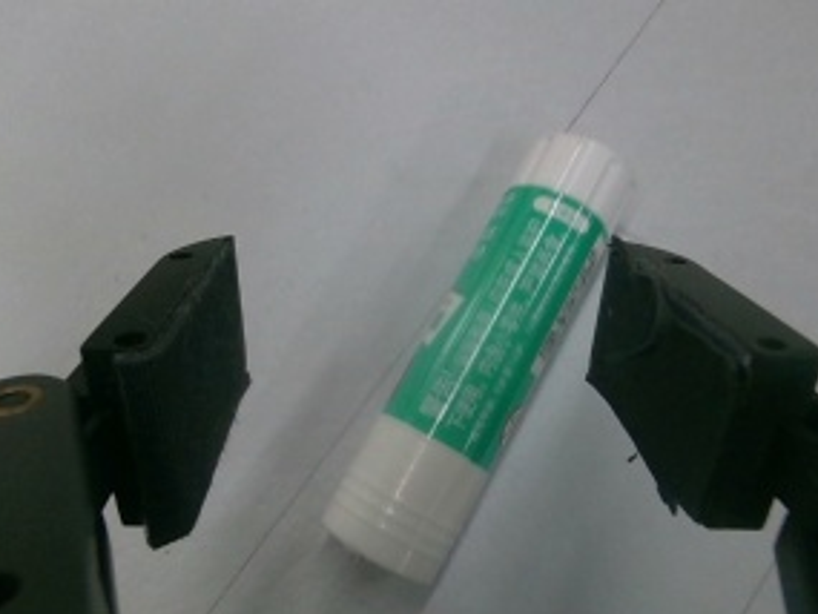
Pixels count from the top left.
The estimated length of the glue stick located at <480, 351> is 9.4 centimeters.
The z-distance from the camera to the glue stick located at <480, 351> is 12.2 centimeters.
Edge to edge, the glue stick located at <480, 351> spans 2.4 centimeters.
